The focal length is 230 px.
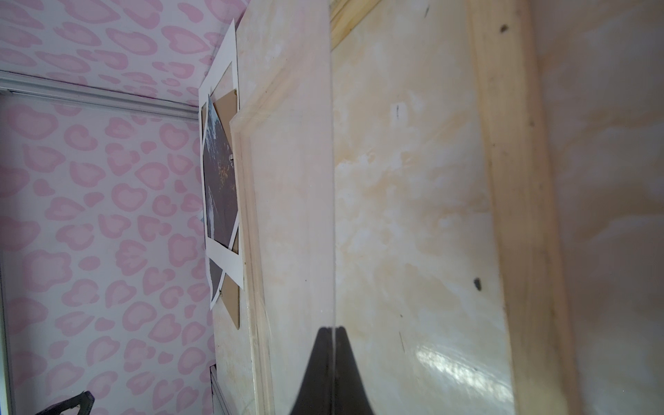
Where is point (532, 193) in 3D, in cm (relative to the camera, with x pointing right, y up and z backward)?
(8.2, 0.6, -9.3)

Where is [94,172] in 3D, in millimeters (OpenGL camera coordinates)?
(-585, 85, -578)

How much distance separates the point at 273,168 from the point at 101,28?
41.3 cm

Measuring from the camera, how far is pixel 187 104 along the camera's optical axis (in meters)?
0.671

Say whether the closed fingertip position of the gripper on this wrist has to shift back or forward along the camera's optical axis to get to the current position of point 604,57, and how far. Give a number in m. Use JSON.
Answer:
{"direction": "back", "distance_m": 0.017}

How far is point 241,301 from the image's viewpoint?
42.5 centimetres

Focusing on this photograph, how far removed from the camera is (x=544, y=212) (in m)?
0.091

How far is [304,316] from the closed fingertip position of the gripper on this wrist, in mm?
164

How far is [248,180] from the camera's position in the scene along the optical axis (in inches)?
13.56

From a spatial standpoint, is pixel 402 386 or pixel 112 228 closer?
pixel 402 386

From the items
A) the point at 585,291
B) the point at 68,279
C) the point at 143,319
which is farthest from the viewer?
the point at 143,319

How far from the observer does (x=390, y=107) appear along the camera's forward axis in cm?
14.5

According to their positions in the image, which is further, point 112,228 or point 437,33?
point 112,228

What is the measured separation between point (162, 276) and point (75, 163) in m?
0.330

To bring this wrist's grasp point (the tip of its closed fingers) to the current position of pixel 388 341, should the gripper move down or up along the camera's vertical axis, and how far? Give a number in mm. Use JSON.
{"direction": "down", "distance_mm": 34}

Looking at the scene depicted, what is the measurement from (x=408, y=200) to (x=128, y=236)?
0.755m

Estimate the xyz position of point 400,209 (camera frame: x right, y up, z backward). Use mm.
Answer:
(44, -1, -144)

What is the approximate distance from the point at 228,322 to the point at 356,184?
1.574 feet

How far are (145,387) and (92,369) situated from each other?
5.28 inches

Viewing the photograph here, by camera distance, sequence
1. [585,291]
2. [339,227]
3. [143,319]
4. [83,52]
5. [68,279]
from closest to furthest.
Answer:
[585,291], [339,227], [83,52], [68,279], [143,319]

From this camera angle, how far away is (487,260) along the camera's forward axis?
0.108 m

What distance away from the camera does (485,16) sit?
0.337 ft

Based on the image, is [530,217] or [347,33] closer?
[530,217]

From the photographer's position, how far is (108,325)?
0.587 meters

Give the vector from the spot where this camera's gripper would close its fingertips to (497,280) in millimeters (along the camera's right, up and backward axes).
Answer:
(77, 20, -11)

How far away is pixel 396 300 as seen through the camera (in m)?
0.150

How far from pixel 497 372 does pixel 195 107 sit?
0.826 metres
